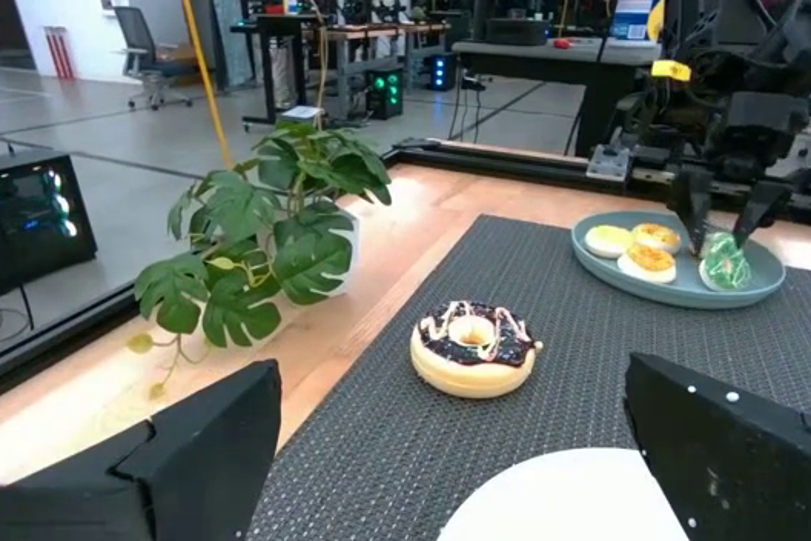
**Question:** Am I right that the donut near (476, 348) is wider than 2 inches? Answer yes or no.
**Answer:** Yes

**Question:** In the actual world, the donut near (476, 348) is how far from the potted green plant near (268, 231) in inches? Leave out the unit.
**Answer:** 6.5

